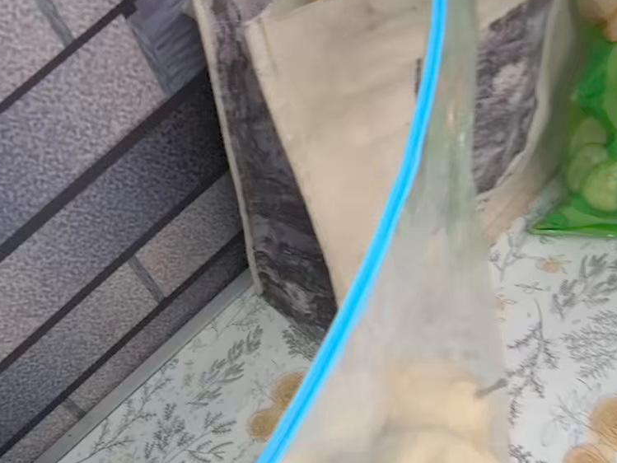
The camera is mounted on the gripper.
quick q: the surface at 226,283 farther from cam than the surface at 72,141? Answer yes or no.
=> yes
Depth estimate for the surface at 503,226, please. Report lengths in cm. Roughly is fine. Digits only.
=> 58
What's the spatial distance between the surface at 586,172 and the surface at 144,283, in cm? Roughly is fine. Digits only.
=> 41
What's the straight distance from the surface at 544,208 over to the surface at 72,141, in cm? Roughly is fine. Digits only.
=> 44
Give me the depth of the surface at 544,208. Report lengths in cm. Roughly is fine. Digits only.
=> 59
Quick one: depth of the surface at 144,283, in cm? Roughly is fine. Digits only.
=> 57
What is the depth value of the surface at 239,445, in cm? Roughly is fine. Digits only.
=> 50
